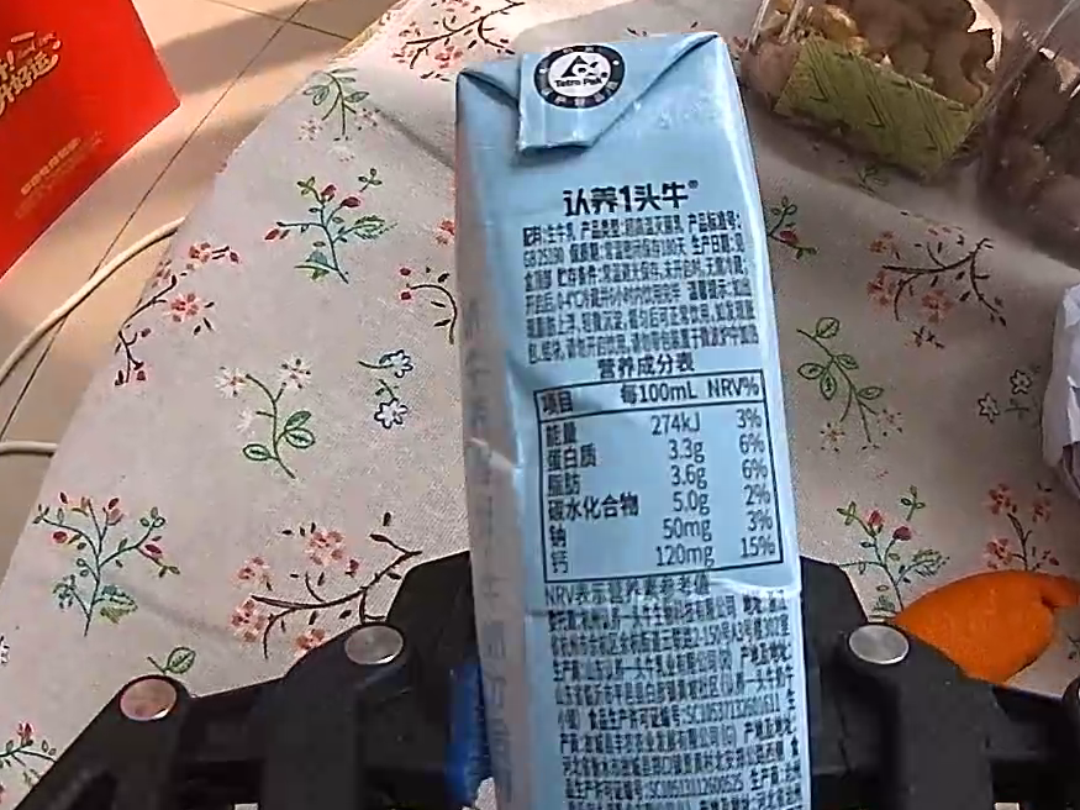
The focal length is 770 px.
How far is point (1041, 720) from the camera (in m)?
0.067
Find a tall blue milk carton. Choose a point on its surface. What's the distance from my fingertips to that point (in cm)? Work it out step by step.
Where the fingertips would meet: pixel (625, 515), depth ≈ 13.1 cm
Tall blue milk carton: pixel (625, 415), depth ≈ 7.4 cm
Ahead = object depth − fingertip depth = 7.4 − 13.1 = -5.7 cm
Right of the fingertips ≈ 0.0 cm
Down from the fingertips ≈ -2.5 cm
Straight-line distance = √(ahead² + right² + down²) = √((-5.7)² + 0.0² + (-2.5)²) = 6.2 cm
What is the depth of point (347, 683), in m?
0.070
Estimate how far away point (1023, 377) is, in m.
0.235
